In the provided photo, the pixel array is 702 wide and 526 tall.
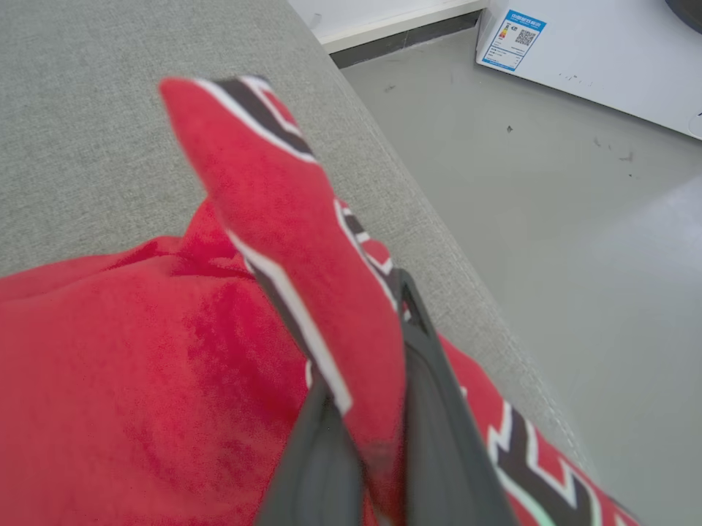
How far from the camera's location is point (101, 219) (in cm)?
15.7

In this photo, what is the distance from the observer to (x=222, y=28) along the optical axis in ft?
0.70

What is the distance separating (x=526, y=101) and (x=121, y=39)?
0.68 m

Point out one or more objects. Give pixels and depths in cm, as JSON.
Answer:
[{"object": "grey floor", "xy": [643, 292], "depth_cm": 55.2}]

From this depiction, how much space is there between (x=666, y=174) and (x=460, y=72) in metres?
0.45

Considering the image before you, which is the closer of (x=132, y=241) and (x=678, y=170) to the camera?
(x=132, y=241)

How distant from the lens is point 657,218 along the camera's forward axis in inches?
23.72

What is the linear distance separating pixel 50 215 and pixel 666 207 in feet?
2.81

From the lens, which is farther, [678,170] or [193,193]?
[678,170]

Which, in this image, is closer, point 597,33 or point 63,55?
point 63,55

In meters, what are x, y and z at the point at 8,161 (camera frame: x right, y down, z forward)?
(-0.151, -0.045, 0.160)

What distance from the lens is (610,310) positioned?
1.759 ft

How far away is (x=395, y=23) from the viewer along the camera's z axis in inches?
22.43

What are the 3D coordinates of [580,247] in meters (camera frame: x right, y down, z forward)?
(0.387, -0.027, 0.569)

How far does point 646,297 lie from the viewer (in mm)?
548

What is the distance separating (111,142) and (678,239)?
824 millimetres

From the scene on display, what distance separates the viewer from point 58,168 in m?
0.16

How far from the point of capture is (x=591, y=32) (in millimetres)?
540
